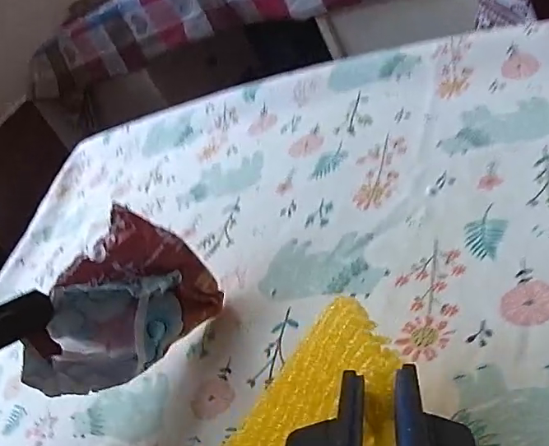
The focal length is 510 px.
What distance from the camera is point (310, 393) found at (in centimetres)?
14.2

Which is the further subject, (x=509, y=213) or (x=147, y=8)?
(x=147, y=8)

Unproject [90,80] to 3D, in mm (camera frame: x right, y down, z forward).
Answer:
(-527, -397, 1325)

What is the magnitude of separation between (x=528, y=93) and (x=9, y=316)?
0.286 m

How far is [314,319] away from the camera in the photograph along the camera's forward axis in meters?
0.214

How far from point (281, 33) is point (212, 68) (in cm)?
27.1

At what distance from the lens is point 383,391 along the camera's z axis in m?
0.128

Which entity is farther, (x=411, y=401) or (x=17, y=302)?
(x=17, y=302)

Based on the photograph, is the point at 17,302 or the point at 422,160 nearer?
the point at 17,302

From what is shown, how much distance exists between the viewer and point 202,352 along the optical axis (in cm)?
23.2

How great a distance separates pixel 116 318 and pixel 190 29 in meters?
1.008

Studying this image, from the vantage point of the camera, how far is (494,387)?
0.499 feet

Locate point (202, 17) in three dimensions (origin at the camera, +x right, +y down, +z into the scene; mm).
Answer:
(-176, -455, 1067)

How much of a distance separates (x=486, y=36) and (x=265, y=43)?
1.422 meters

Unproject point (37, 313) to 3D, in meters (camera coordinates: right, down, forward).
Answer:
(-0.112, 0.039, 0.216)

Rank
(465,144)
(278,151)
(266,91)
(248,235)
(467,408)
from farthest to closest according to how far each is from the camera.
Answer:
(266,91) > (278,151) > (248,235) > (465,144) > (467,408)

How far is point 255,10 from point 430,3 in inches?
14.00

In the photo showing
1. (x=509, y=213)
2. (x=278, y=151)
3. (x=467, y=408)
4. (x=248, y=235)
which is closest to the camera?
(x=467, y=408)

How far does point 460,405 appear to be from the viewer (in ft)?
0.507

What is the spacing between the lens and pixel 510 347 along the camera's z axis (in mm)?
159

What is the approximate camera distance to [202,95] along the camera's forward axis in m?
1.453

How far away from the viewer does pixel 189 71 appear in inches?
54.87

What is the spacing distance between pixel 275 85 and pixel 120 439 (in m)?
0.264
